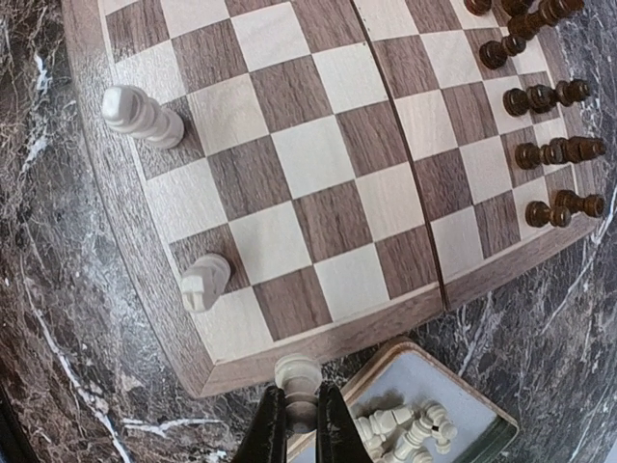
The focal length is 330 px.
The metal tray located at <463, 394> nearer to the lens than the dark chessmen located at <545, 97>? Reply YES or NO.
NO.
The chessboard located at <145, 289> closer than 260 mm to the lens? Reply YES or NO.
YES.
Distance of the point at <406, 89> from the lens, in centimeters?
Roughly 14.2 cm.
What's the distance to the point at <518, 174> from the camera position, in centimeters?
About 15.5 cm.
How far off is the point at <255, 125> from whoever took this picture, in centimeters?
The camera is 13.9 cm from the point at <255, 125>.
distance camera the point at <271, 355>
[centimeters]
It's about 15.4 cm away.
